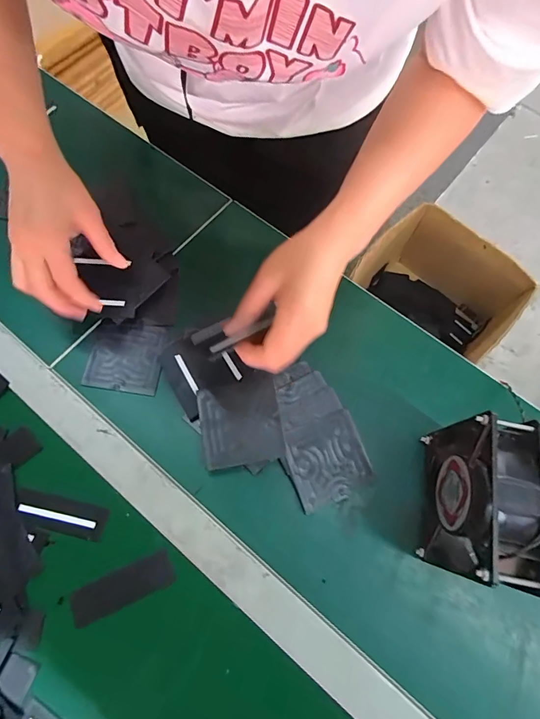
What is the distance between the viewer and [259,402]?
38.3 centimetres

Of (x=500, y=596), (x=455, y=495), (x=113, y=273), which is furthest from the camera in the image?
(x=113, y=273)

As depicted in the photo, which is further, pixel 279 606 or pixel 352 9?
pixel 279 606

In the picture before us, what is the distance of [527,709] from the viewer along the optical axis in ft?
1.053

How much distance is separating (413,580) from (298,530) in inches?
4.50

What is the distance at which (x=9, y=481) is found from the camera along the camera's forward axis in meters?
0.370

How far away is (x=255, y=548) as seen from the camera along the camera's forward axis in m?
0.357

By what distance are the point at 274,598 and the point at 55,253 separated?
37.4 cm

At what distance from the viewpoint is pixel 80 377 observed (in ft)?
1.326

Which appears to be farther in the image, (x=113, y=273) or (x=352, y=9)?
(x=113, y=273)

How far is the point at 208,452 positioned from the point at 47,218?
258 millimetres

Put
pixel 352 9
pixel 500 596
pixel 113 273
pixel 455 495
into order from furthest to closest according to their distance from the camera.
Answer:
pixel 113 273 → pixel 500 596 → pixel 455 495 → pixel 352 9

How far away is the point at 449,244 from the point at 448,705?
1.063 meters

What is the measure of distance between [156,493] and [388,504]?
0.228 meters

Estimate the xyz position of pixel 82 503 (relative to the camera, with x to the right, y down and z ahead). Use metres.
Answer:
(-0.186, 0.143, 0.374)

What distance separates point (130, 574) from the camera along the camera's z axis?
353 mm

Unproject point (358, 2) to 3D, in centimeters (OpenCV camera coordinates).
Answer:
(5.1, -20.7, 22.0)

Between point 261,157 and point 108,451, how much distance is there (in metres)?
0.426

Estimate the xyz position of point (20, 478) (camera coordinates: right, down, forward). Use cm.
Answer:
(-24.6, 11.8, 37.5)

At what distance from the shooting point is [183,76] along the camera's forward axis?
0.387 meters

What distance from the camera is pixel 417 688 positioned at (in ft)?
1.049

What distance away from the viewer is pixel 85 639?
0.335 meters
